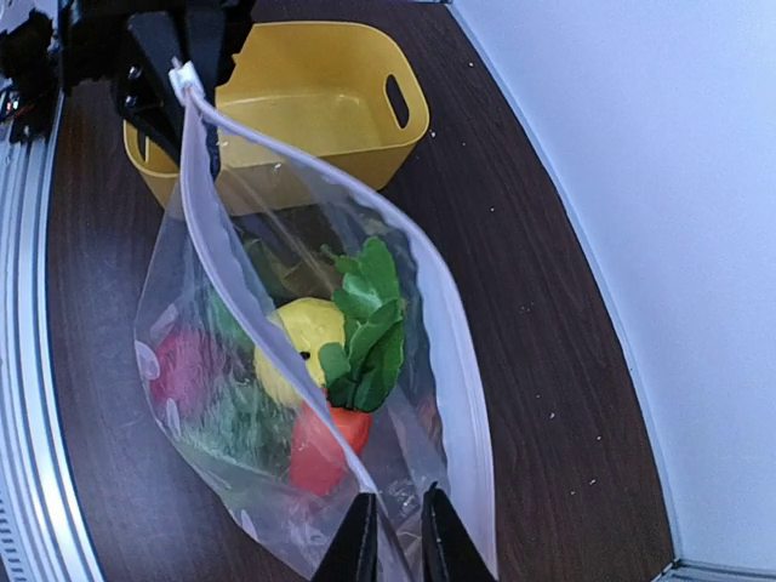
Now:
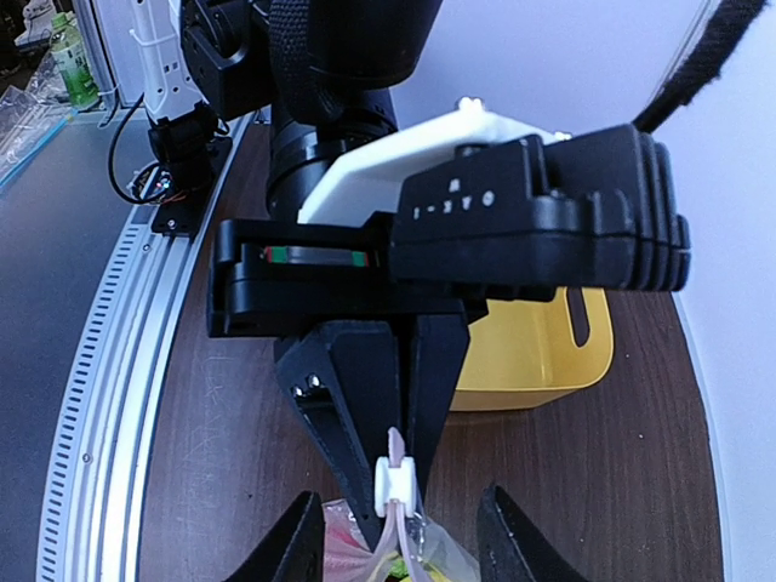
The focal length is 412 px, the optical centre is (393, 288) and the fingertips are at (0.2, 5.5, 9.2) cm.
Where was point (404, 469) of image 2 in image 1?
[187, 68]
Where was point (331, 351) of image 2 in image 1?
[132, 28]
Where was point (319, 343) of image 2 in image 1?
[126, 32]
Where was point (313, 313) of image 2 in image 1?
[119, 14]
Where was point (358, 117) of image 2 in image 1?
out of view
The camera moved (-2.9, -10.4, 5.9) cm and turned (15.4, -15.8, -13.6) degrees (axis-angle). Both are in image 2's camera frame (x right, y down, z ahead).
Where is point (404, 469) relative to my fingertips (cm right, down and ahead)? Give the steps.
Same point in image 1: (187, 68)
Lens distortion: too large to triangulate
Depth by eye: about 9.9 cm
Right of the camera: about 0.3 cm
Down from the camera: about 4.7 cm
Offset = (right, down, depth) - fingertips = (0.3, 4.7, 9.9) - (0.2, 5.5, 9.2) = (0.1, -0.8, 0.7) cm
Between the fingers? maybe
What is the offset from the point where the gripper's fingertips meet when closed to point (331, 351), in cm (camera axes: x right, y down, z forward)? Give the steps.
Same point in image 1: (132, 28)
Lens distortion: too large to triangulate
Depth by eye: about 10.4 cm
Right of the camera = (x - centre x) * depth / focal length = (331 - 393) * 10.4 / 412 = -1.6 cm
Down from the camera = (y - centre y) * depth / focal length = (351 - 288) * 10.4 / 412 = 1.6 cm
Offset = (right, down, depth) - fingertips = (-1.6, 1.6, 10.4) - (0.2, 5.5, 9.2) = (-1.8, -3.9, 1.2) cm
Between the fingers? no
